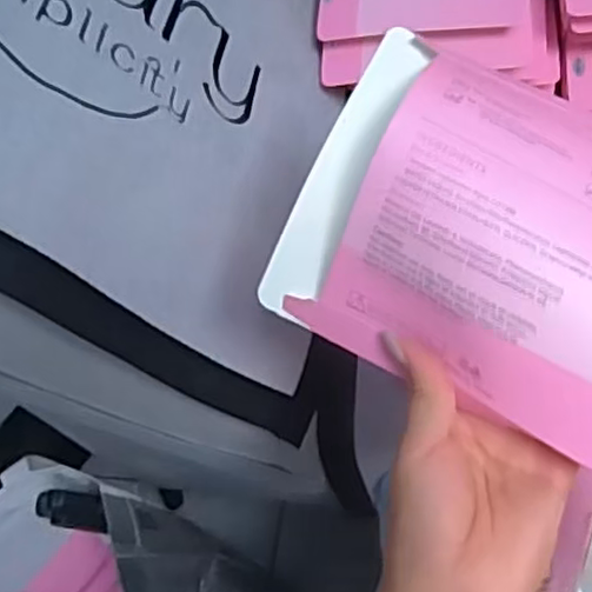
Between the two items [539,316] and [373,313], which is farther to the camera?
[373,313]

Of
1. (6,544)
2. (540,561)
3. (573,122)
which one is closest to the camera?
(540,561)

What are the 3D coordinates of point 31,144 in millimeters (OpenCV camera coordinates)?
(-124, -73, 373)

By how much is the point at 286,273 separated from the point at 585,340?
13.8cm

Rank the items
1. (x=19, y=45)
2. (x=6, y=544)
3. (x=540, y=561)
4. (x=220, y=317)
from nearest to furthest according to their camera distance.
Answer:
(x=540, y=561) < (x=19, y=45) < (x=220, y=317) < (x=6, y=544)

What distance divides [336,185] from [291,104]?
21.5cm

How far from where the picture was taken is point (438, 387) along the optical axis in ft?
1.019

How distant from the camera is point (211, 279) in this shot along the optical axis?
0.468 m

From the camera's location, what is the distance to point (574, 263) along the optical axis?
289 millimetres

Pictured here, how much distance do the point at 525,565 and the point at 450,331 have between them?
97 millimetres

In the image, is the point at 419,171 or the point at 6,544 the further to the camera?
the point at 6,544

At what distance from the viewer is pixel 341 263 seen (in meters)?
0.332

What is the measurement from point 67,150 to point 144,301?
0.090 meters

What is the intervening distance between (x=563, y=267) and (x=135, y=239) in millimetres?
236

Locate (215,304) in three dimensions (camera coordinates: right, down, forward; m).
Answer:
(-0.047, 0.004, 0.469)

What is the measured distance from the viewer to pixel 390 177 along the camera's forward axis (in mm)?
308

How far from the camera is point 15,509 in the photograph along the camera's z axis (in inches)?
31.31

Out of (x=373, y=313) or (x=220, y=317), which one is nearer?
(x=373, y=313)

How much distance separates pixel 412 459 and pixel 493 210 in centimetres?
10.8

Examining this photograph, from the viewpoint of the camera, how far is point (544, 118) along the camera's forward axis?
0.318 m

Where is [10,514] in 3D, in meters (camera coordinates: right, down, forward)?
(-0.275, 0.212, 0.793)

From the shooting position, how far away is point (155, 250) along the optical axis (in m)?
0.435

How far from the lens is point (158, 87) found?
44.1cm
